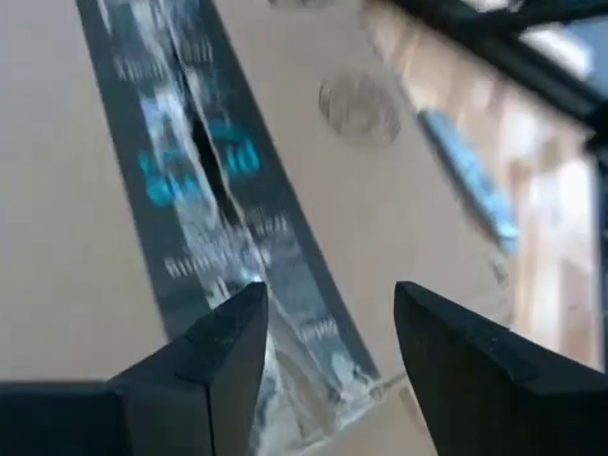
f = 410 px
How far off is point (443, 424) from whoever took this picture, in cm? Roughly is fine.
Estimated at 8 cm.
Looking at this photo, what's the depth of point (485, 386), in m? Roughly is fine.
That's 0.07 m.
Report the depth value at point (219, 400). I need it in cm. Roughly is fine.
I'd say 6 cm.
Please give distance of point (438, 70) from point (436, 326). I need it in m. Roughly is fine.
About 0.45 m, straight-line.
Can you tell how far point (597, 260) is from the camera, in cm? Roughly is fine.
Roughly 44 cm from the viewpoint.
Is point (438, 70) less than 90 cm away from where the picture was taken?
Yep.
